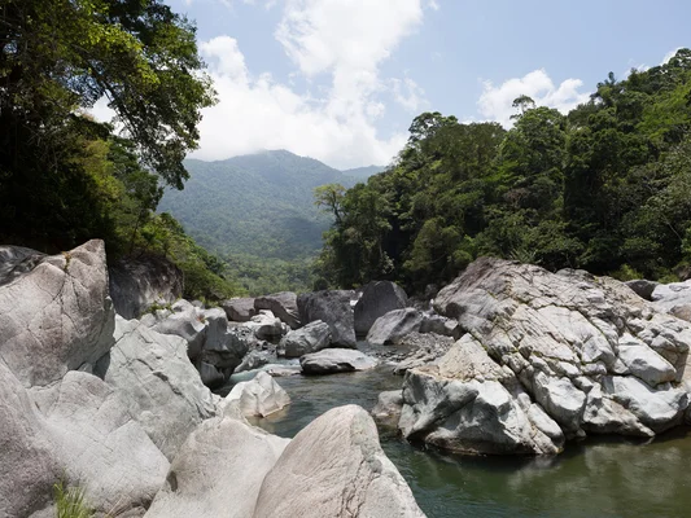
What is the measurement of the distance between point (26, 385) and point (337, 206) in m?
53.7

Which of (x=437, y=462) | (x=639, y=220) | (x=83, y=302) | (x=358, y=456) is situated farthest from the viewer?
(x=639, y=220)

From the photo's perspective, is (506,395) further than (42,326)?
Yes

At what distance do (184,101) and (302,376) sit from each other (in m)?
11.0

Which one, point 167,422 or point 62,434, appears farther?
point 167,422

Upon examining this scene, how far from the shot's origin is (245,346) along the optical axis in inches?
762

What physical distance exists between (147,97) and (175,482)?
12.4 metres

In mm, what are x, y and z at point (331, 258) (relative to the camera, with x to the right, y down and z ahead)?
(-1765, -78, 61473)

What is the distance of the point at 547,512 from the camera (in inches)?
313

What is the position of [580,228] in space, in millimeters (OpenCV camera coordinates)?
(17925, -2323, 36674)

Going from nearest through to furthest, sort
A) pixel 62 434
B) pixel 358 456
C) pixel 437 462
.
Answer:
pixel 358 456
pixel 62 434
pixel 437 462

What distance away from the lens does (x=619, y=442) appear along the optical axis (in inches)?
417

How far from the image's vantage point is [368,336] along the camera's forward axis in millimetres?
31065

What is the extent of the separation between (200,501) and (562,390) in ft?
28.3

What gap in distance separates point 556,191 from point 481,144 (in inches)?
481

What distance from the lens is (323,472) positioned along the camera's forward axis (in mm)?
4647

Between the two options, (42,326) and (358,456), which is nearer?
(358,456)

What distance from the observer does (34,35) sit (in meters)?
10.7

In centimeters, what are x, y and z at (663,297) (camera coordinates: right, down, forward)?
(1413, 170, 2127)

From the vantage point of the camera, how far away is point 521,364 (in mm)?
11543

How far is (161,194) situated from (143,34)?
853 centimetres

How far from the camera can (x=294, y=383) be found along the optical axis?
18.1 meters

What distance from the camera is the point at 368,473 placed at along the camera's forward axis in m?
4.52
